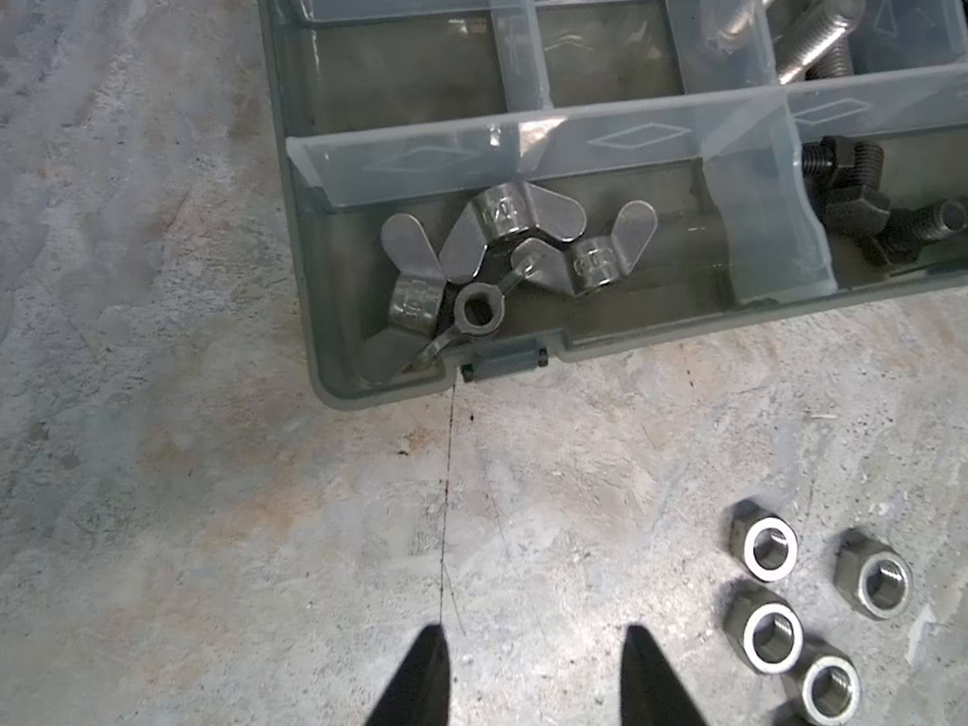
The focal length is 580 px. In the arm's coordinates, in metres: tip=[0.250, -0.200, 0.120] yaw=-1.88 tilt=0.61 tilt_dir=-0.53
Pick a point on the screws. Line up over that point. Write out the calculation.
Screws: at (822, 31)
Going straight down, the gripper lands at: (480, 515)
Error right in the picture: about 0.112 m
Error up in the picture: about 0.155 m
Picture right, in the arm's axes = (cos(yaw), sin(yaw)) = (cos(-1.88), sin(-1.88)) = (-0.304, -0.953)
Picture up, in the arm's axes = (-sin(yaw), cos(yaw)) = (0.953, -0.304)
Move = error right * picture right + error up * picture up = 0.112 * (-0.304, -0.953) + 0.155 * (0.953, -0.304) = (0.114, -0.154) m
Target = tip + move = (0.250, -0.200) + (0.114, -0.154) = (0.364, -0.354) m
Length of the move = sqrt(0.114^2 + (-0.154)^2) = 0.192 m
Lined up to begin with (within 0.02 m)? 0.192 >= 0.02, so no
